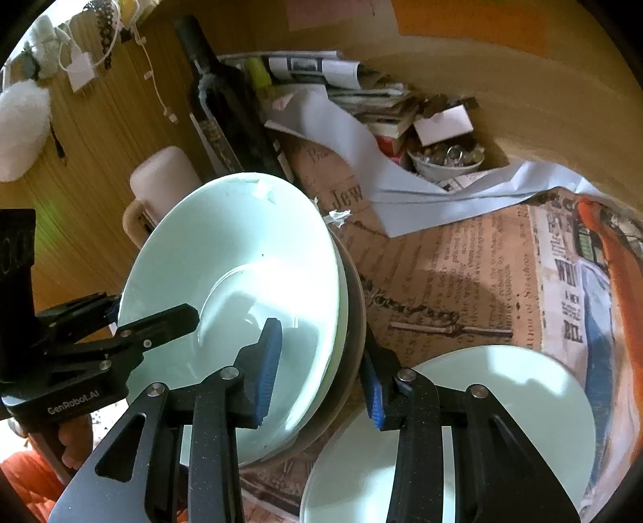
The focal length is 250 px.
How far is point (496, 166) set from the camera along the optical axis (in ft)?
0.905

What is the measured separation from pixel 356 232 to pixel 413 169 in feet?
0.421

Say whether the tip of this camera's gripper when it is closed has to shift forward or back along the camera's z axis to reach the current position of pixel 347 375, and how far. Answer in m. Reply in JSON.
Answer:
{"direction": "back", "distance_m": 0.045}

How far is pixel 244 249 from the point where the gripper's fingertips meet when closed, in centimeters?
7.1

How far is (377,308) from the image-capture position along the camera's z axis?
0.649 ft

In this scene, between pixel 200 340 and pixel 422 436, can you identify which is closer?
pixel 422 436

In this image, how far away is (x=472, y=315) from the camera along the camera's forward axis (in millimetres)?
169

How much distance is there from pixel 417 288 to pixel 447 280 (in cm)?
2.9

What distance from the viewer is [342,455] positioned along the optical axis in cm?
10.9

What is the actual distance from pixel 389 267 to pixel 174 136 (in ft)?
1.070

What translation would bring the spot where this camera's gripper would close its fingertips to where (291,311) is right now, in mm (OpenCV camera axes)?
(-13, -13, 1)

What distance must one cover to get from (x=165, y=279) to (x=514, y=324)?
0.268 metres

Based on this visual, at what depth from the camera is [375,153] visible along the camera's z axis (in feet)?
0.870

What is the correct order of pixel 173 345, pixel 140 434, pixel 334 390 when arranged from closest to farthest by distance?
pixel 140 434
pixel 334 390
pixel 173 345

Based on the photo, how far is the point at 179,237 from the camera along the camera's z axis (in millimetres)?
147

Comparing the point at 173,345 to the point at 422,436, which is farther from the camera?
the point at 173,345

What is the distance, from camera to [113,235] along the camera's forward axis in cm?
25.5

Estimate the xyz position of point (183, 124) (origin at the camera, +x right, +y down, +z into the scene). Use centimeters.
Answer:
(-18.7, -20.1, 27.5)

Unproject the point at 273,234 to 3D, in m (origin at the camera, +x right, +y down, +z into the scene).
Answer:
(-0.023, -0.018, 0.138)

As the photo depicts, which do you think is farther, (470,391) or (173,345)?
(173,345)

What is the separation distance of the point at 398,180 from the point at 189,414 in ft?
0.977

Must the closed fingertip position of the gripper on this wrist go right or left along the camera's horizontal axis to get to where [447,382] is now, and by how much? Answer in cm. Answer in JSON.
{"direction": "right", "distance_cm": 7.6}

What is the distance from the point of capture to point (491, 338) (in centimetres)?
15.0

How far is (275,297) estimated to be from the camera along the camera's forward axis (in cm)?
14.0

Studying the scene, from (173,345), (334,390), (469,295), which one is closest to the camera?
(334,390)

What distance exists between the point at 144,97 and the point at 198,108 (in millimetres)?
119

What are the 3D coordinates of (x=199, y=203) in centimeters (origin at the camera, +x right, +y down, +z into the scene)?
(-7.1, -3.9, 13.9)
